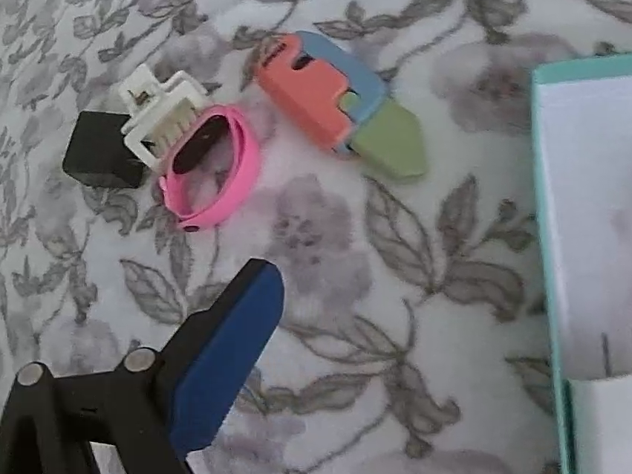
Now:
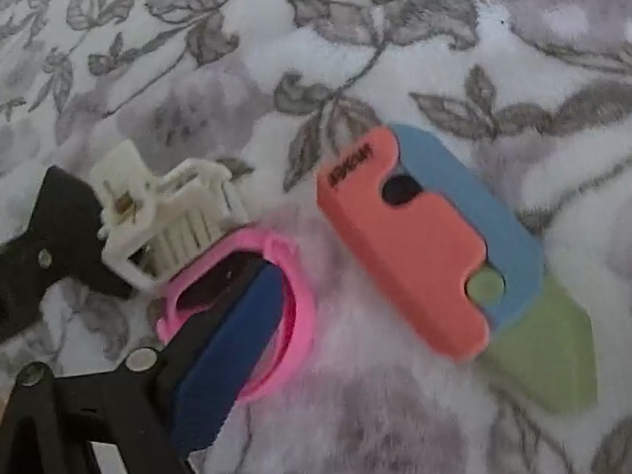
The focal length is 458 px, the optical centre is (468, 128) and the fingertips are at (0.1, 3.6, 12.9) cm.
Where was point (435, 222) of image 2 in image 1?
[320, 72]
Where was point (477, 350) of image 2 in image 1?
[344, 134]
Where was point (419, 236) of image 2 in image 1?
[311, 81]
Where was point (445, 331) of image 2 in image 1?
[326, 129]
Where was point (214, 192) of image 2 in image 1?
[197, 91]
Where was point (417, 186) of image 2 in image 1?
[311, 58]
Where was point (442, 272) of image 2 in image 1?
[323, 97]
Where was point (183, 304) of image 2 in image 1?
[177, 169]
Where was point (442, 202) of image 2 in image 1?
[325, 63]
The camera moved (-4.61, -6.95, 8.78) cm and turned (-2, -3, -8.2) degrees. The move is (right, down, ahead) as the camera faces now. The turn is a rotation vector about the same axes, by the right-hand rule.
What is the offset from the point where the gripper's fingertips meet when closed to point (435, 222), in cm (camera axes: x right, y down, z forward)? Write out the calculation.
Same point in image 1: (320, 72)
Lens distortion: small
Without the rotation = (320, 72) rotated by (2, 3, 8.2) degrees = (356, 38)
Shift in y = 38 - 222 = -184 px
Pixels from centre = 38 - 128 = -90 px
Depth = (focal length · move down - pixels from centre · move ahead) / shift = (458 · (-6.95) - (-90) · 8.78) / (-184) = (-3183.1 - (-790.2)) / (-184) = -2392.9 / (-184) = 13.0 cm
Right of the camera = (x - centre x) · depth / focal length = (435 - 468) · 13.0 / 458 = -0.9 cm
Down from the camera = (y - centre y) · depth / focal length = (222 - 128) · 13.0 / 458 = 2.7 cm
From the fingertips = (right, down, depth) - fingertips = (-0.9, 2.7, 13.0) - (0.1, 3.6, 12.9) = (-1.0, -0.9, 0.1) cm
Is that point where the fingertips would close? yes
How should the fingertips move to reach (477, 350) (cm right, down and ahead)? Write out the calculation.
Same point in image 1: (344, 134)
Lens distortion: too large to triangulate
Depth ≈ 11.1 cm
Right of the camera ≈ 0.2 cm
Down from the camera ≈ 5.9 cm
From the fingertips = (right, down, depth) - fingertips = (0.2, 5.9, 11.1) - (0.1, 3.6, 12.9) = (0.1, 2.3, -1.8) cm
Is that point where the fingertips would close? maybe
